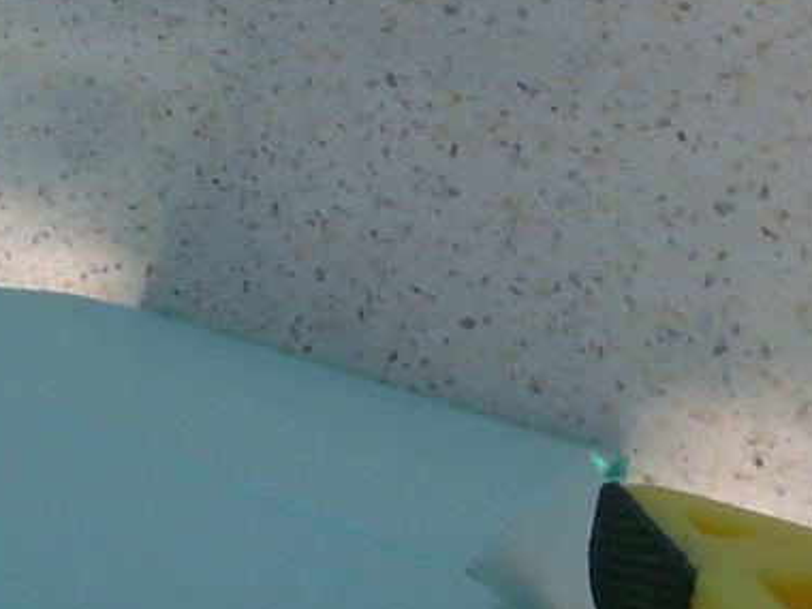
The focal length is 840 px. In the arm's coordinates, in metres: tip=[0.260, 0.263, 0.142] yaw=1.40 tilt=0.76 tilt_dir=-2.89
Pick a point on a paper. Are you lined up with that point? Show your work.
Paper: pixel (35, 541)
Spot straight below the gripper: (515, 470)
Offset right in the image ≈ -0.021 m
Offset up in the image ≈ 0.002 m
Image right, in the arm's axes = (cos(yaw), sin(yaw)) = (cos(1.40), sin(1.40)) = (0.170, 0.985)
Image up, in the arm's axes = (-sin(yaw), cos(yaw)) = (-0.985, 0.170)
Move = offset right × image right + offset up × image up = -0.021 × (0.170, 0.985) + 0.002 × (-0.985, 0.170) = (-0.006, -0.020) m
Goal = tip + move = (0.260, 0.263) + (-0.006, -0.020) = (0.254, 0.243) m
Length of the move = √((-0.006)² + (-0.020)²) = 0.021 m
Lined up (within 0.02 m)? 0.021 ≥ 0.02, so no
